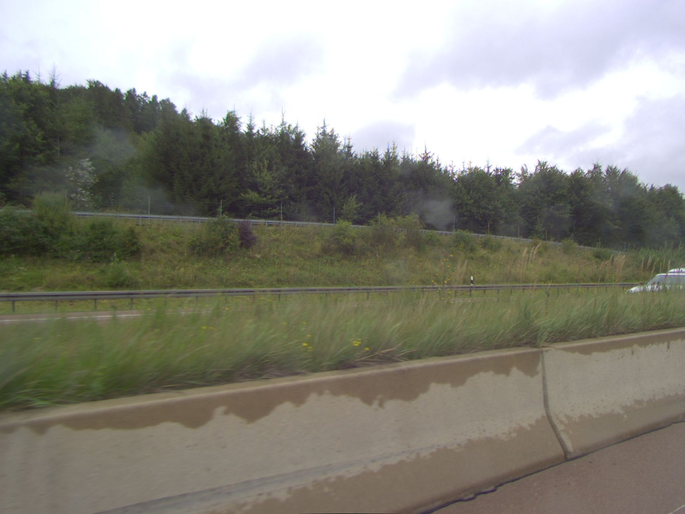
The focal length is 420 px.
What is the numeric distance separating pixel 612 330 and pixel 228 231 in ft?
88.4

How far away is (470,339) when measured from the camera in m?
3.27

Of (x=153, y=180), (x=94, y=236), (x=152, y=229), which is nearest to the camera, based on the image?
(x=94, y=236)

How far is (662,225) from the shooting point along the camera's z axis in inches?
2688

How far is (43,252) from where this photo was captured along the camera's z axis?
23.1m

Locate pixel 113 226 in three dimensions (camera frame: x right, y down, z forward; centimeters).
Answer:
(-1318, -167, 2468)

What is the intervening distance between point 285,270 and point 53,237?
12937 mm

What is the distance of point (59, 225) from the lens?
2418 cm

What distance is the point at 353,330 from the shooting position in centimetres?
282

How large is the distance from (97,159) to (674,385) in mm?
44605

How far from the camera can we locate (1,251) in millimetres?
22277

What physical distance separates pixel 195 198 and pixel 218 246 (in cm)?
1155

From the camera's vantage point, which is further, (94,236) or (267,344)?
(94,236)

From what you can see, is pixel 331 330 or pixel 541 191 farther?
pixel 541 191

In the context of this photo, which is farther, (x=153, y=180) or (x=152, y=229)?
(x=153, y=180)

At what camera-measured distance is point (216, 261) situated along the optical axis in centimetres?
2707

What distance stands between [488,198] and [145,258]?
44.0m

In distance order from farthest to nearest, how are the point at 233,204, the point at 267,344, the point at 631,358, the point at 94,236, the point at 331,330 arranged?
the point at 233,204, the point at 94,236, the point at 631,358, the point at 331,330, the point at 267,344

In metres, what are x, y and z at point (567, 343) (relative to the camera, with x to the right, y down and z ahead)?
(1.98, 0.73, 3.66)

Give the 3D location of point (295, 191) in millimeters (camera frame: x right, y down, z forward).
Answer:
(-4883, -6549, 44141)

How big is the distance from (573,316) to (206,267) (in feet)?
79.8

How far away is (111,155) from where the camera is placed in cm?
3929

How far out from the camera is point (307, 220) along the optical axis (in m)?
36.8
